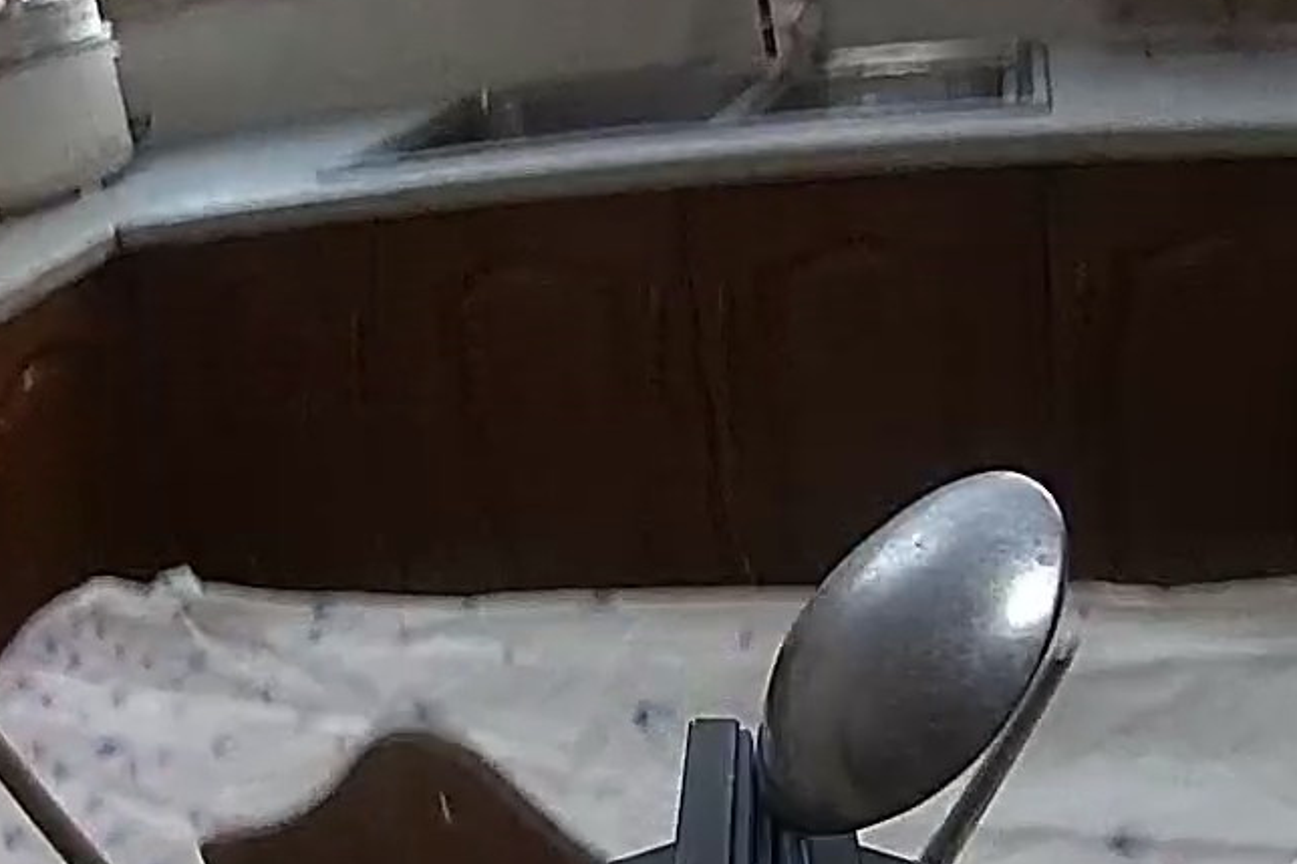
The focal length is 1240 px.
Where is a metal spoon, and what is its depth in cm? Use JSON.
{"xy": [925, 655], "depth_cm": 10.0}
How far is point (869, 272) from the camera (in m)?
1.201
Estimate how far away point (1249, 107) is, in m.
1.099
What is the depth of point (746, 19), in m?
1.678
